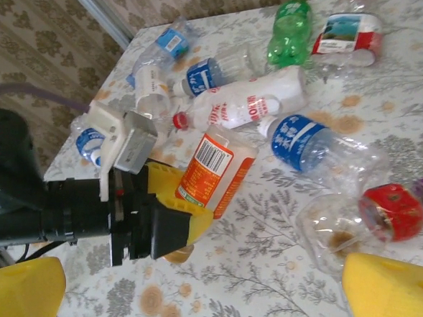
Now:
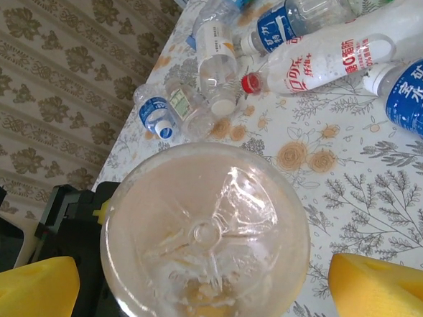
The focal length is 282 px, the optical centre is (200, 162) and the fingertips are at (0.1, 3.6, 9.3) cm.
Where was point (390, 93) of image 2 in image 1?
[272, 139]
